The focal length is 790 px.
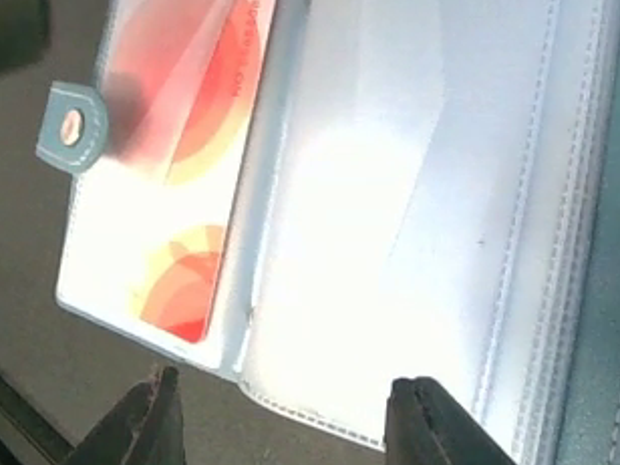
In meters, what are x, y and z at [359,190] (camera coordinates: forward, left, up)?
(0.156, -0.010, 0.009)

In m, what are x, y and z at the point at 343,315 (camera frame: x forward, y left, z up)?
(0.157, -0.006, -0.016)

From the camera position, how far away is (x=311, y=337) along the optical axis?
162 mm

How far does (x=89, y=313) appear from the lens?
20.8 centimetres

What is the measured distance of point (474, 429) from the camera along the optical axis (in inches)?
3.22

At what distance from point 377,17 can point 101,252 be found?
9.4cm

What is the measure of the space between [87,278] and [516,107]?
0.395ft

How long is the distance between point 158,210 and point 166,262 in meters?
0.01

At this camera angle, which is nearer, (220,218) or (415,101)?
(415,101)

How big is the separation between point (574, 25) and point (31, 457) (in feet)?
0.63

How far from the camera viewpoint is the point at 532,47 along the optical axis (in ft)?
0.44

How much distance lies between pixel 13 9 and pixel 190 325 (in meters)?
0.08

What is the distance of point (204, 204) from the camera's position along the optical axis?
0.586 ft

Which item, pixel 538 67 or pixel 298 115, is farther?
pixel 298 115

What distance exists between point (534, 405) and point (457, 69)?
59 mm

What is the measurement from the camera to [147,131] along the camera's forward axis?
0.19m

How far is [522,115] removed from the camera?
13.6 cm

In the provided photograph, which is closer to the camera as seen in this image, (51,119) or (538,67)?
(538,67)

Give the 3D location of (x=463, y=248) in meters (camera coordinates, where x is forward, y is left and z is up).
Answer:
(0.142, -0.027, -0.003)

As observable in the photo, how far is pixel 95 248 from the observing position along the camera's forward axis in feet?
0.67

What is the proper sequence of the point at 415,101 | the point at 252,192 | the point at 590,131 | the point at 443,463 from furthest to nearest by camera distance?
1. the point at 252,192
2. the point at 415,101
3. the point at 590,131
4. the point at 443,463

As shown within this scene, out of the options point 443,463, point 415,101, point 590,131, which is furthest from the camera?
point 415,101

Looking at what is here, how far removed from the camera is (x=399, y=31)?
5.97 inches
